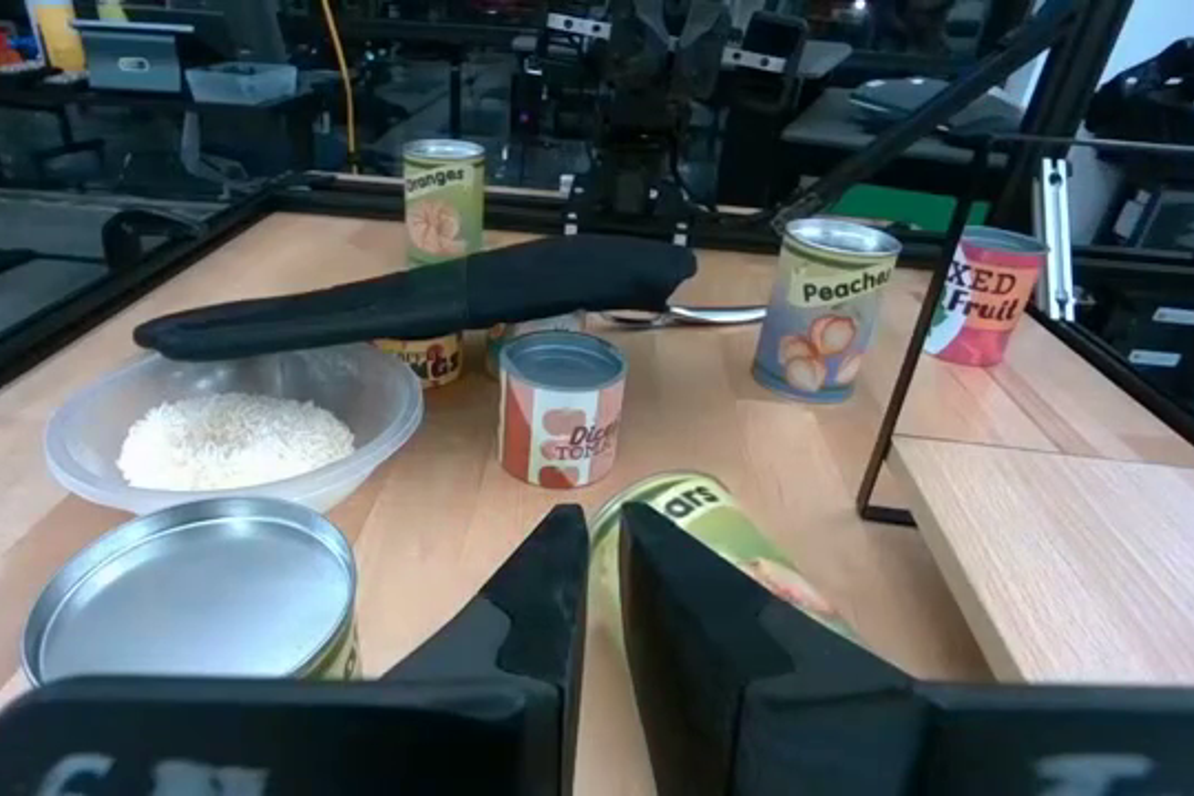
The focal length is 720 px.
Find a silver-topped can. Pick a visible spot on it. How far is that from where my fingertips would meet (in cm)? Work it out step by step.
Where the fingertips would meet: pixel (596, 531), depth: about 11.0 cm
Silver-topped can: pixel (836, 253), depth: about 40.4 cm
Forward = object depth - fingertip depth = 40.4 - 11.0 = 29.4 cm
Right of the fingertips: about 16.4 cm
Down from the fingertips: about -10.6 cm
Total distance = sqrt(forward^2 + right^2 + down^2) = sqrt(29.4^2 + 16.4^2 + (-10.6)^2) = 35.3 cm
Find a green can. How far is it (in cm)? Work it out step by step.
Location: (443, 164)
Opposite edges: (405, 203), (483, 203)
Apparent span = 483 - 405 = 78 px
Real span: about 5.3 cm
Depth = focal length * real span / apparent span = 720 * 5.3 / 78 = 48.9 cm
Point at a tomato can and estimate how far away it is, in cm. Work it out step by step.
Location: (560, 365)
Opposite edges: (560, 487), (564, 333)
Apparent span = sqrt((564 - 560)^2 + (487 - 333)^2) = 154 px
Real span: about 7.7 cm
Depth = focal length * real span / apparent span = 720 * 7.7 / 154 = 36.0 cm
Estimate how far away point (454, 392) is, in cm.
44.0
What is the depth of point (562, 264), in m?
0.402
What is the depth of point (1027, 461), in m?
0.322
